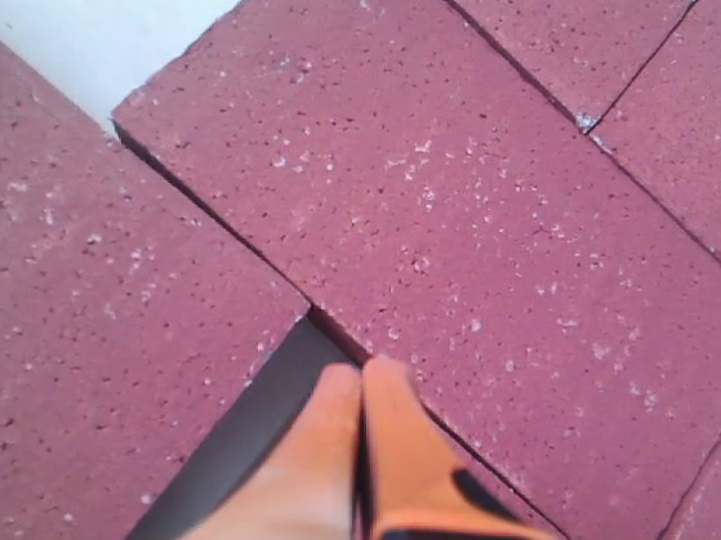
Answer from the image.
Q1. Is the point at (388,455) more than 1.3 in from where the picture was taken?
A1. yes

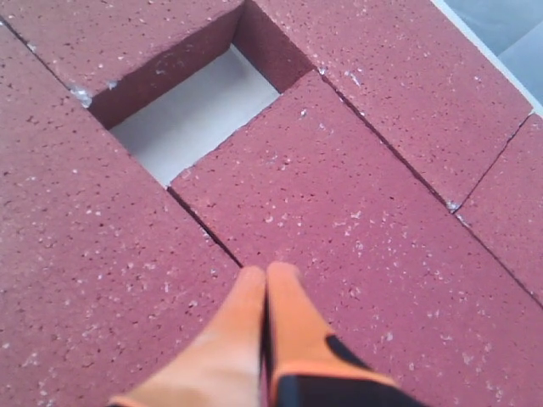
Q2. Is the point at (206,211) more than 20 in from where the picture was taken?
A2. no

